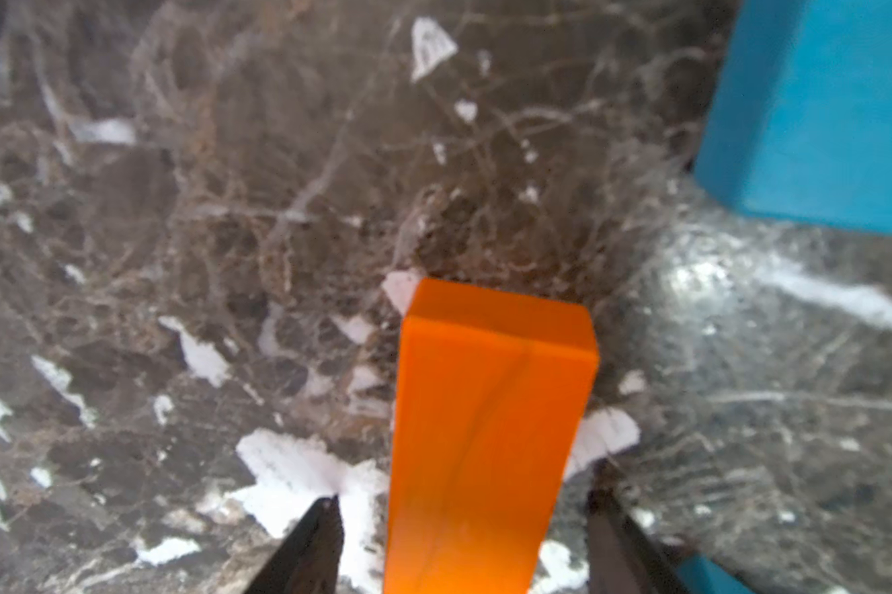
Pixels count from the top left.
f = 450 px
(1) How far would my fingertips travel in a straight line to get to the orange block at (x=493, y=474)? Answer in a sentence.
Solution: The separation between the fingertips and the orange block at (x=493, y=474) measures 0.026 m.
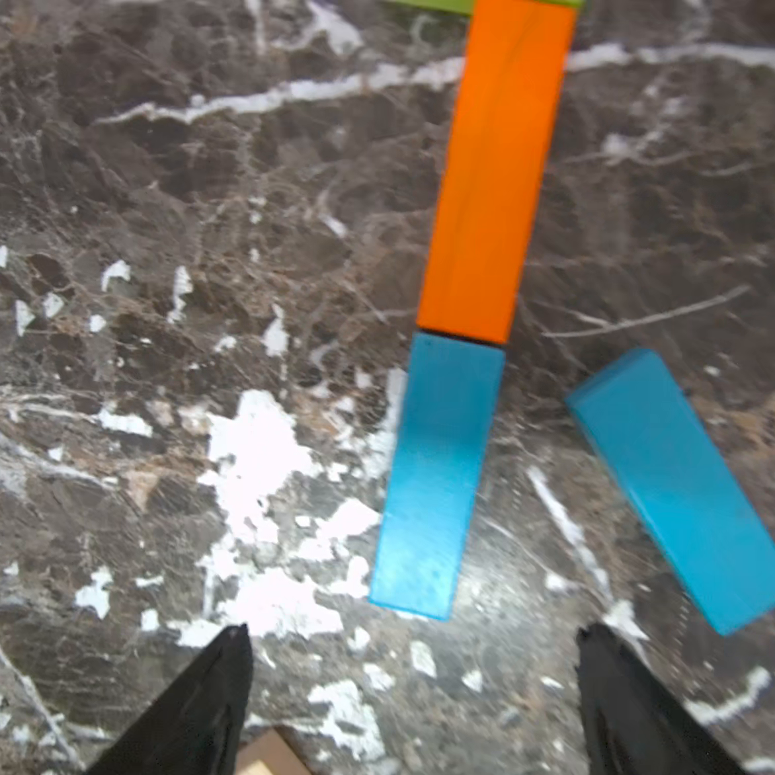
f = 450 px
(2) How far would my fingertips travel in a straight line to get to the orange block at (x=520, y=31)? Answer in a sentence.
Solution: The separation between the fingertips and the orange block at (x=520, y=31) measures 0.152 m.
